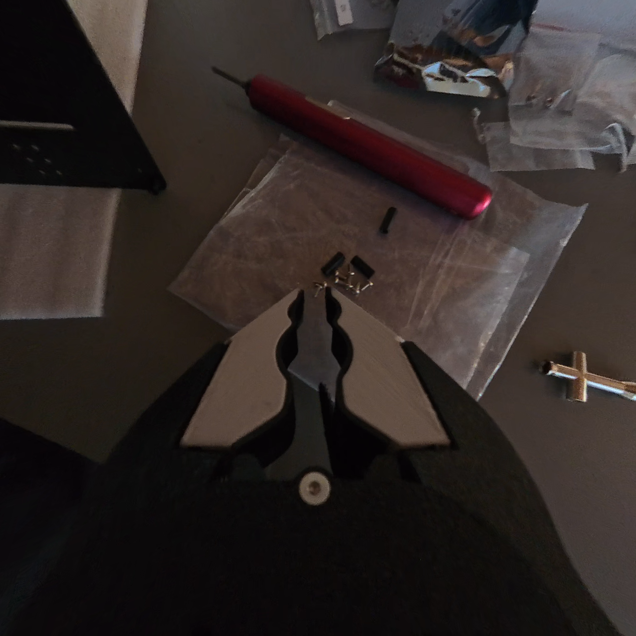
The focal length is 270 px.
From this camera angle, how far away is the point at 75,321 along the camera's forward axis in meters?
0.160

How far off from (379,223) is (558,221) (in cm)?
10.6

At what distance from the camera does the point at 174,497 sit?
0.054 meters

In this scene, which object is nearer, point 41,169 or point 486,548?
point 486,548

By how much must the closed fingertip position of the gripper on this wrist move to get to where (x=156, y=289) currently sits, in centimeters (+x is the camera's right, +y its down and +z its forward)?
(-9.8, -0.2, 1.1)

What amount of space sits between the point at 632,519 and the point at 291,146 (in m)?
0.279

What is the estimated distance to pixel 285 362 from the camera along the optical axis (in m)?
0.100

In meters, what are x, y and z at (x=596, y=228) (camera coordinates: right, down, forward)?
(0.168, -0.054, 0.161)

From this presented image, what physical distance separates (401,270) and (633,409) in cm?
14.1

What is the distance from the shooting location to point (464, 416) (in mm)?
69

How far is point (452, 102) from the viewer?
18.1cm

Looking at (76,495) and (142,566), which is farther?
(76,495)

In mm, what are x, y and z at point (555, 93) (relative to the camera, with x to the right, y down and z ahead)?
(151, -142, 169)

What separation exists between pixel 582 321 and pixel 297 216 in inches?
6.93

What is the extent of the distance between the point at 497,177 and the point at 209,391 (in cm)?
20.3

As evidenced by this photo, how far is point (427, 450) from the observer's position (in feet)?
0.204

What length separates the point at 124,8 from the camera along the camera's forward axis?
203mm

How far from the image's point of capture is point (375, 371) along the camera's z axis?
83mm

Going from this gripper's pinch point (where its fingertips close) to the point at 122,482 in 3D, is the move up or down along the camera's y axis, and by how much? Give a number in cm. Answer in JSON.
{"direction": "down", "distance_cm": 5.0}

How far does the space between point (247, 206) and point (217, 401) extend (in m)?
0.134

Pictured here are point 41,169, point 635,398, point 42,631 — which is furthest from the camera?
point 41,169

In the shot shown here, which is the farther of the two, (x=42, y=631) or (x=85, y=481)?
(x=85, y=481)

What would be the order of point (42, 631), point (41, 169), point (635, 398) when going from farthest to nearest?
point (41, 169), point (635, 398), point (42, 631)

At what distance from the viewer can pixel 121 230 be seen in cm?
17.1

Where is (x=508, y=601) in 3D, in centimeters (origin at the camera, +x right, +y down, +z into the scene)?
(2.8, 4.1, 3.9)

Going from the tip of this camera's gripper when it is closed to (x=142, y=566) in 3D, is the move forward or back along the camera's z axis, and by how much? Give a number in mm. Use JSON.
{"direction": "back", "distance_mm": 110}

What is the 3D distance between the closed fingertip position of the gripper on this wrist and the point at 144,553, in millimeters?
124
